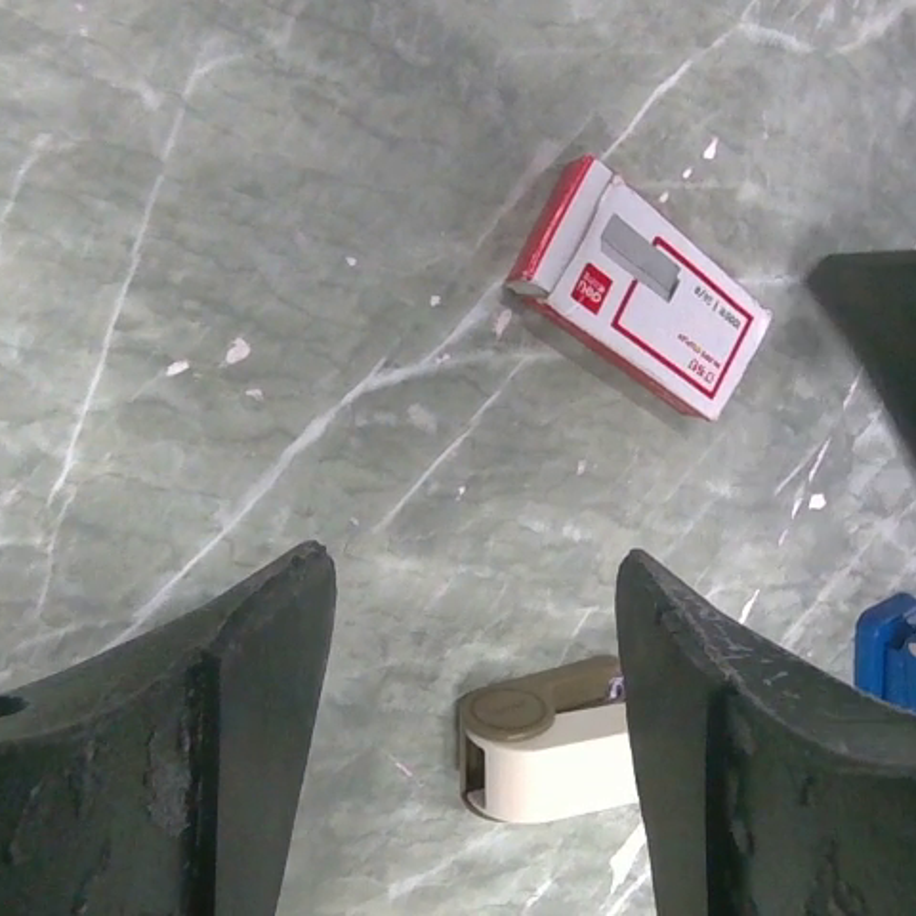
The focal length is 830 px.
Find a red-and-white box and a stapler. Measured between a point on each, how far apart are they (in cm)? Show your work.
Red-and-white box: at (611, 275), depth ≈ 20.8 cm
Stapler: at (544, 743), depth ≈ 21.2 cm
Offset across the image ≈ 12.1 cm
Depth offset = 21.2 - 20.8 = 0.4 cm
Distance = sqrt(offset across the image^2 + depth offset^2) = sqrt(12.1^2 + 0.4^2) = 12.1 cm
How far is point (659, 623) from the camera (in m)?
0.108
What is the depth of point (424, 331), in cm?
20.3
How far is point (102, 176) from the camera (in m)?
0.161
